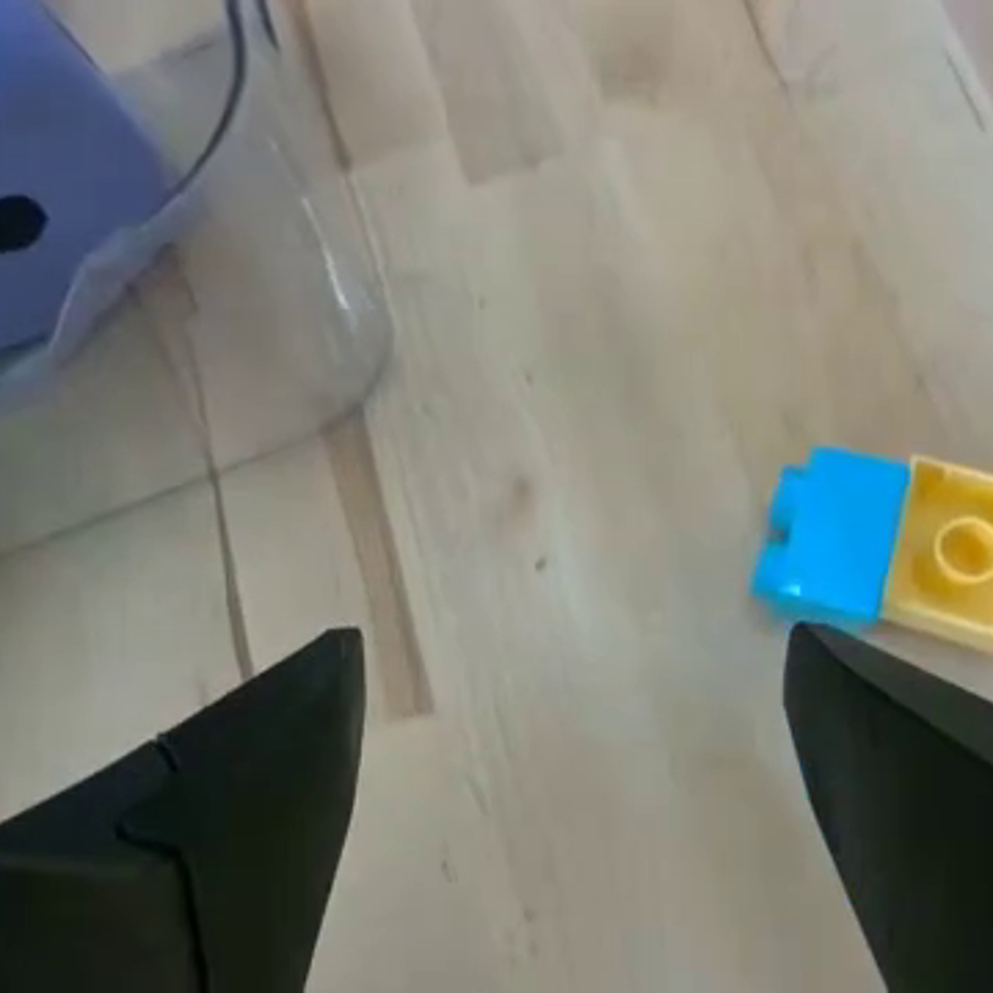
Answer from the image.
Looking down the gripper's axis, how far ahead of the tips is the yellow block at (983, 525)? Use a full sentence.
The gripper's remaining advance to be level with the yellow block at (983, 525) is 70 millimeters.
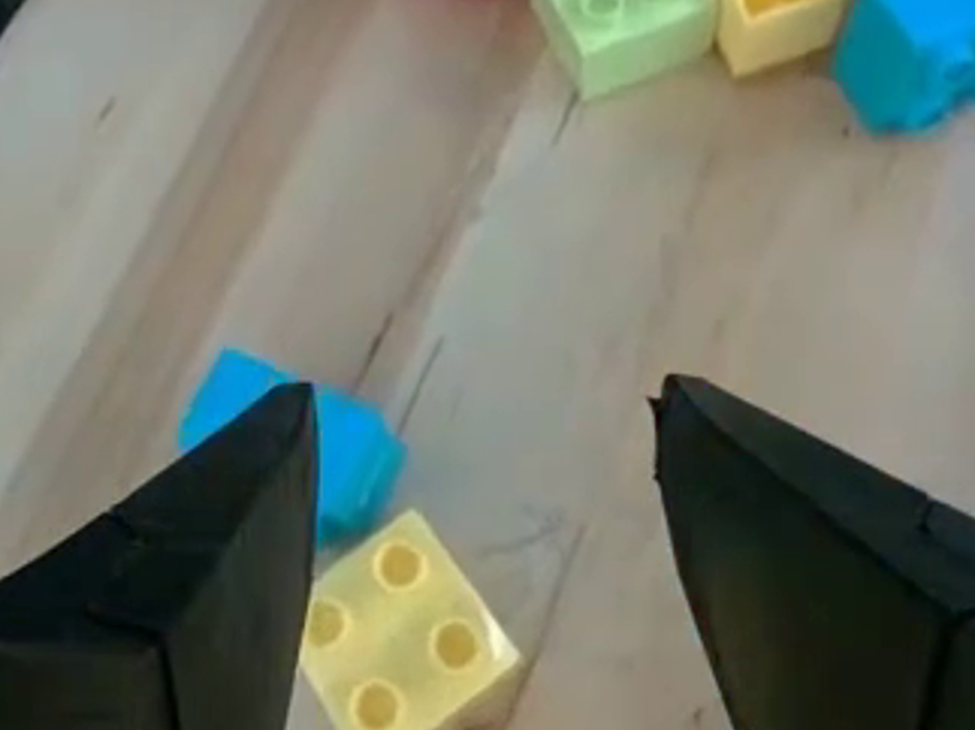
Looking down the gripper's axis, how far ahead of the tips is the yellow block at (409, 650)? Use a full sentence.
The gripper's remaining advance to be level with the yellow block at (409, 650) is 35 millimeters.
